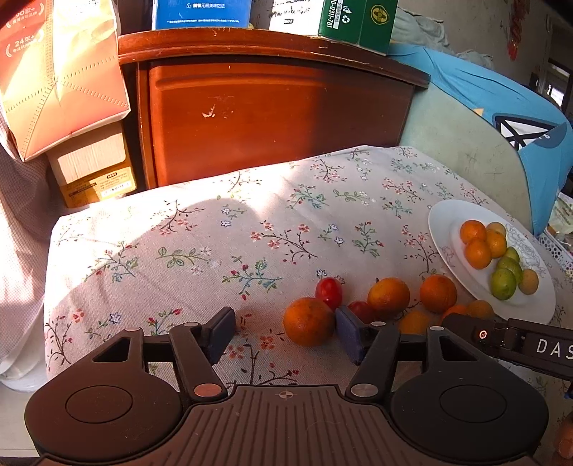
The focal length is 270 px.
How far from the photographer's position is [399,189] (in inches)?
13.20

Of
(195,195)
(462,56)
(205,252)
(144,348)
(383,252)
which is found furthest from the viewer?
(462,56)

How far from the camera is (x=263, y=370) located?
0.145 m

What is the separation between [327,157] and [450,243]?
0.204m

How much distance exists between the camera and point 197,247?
0.211 metres

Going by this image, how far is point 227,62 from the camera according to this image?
225 mm

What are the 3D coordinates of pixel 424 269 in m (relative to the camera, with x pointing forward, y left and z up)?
(0.228, -0.129, -0.021)

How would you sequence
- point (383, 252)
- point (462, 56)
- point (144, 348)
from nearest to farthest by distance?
point (144, 348), point (383, 252), point (462, 56)

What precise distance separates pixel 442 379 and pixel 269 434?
0.153 ft

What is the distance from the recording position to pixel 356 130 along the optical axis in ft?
1.281

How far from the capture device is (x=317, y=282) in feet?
0.667

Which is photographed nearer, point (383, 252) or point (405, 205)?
point (383, 252)

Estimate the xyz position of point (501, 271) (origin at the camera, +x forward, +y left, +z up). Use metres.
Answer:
(0.196, -0.206, -0.023)

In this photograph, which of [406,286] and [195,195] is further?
[195,195]

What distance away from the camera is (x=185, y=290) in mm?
178

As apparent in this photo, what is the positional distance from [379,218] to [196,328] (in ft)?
0.755

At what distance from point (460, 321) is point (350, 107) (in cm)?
33.2

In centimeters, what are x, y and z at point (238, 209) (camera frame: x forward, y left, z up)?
(25.7, 4.8, 3.7)

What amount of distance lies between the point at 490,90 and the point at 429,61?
0.434 ft

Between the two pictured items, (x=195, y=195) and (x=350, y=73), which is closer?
(x=195, y=195)

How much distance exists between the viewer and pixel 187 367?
7.1cm

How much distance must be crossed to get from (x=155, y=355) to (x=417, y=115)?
1.789 feet

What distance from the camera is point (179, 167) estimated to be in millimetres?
280
